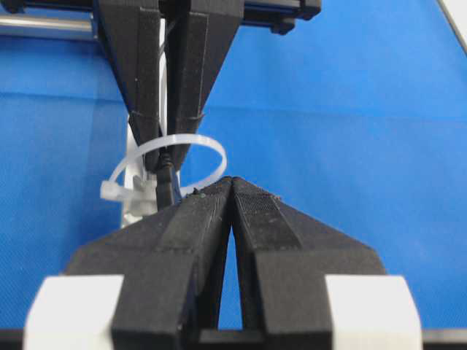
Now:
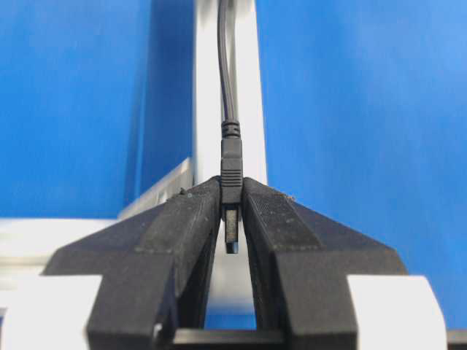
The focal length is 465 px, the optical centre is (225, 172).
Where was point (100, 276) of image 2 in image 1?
on the gripper
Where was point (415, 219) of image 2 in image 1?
out of view
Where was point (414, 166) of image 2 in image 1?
out of view
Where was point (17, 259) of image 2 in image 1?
out of view
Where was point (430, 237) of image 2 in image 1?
out of view
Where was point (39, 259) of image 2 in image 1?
out of view
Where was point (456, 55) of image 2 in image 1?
[401, 260]
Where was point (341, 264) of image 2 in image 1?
on the gripper
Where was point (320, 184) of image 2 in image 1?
out of view
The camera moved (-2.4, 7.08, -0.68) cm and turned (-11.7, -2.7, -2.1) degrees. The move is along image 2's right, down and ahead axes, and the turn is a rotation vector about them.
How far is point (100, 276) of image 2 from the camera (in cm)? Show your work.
In image 1: it moves with the camera, so can't triangulate
Estimated depth: about 6.9 cm
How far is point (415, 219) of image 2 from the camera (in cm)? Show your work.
In image 1: out of view, so can't triangulate
Estimated depth: about 22.5 cm
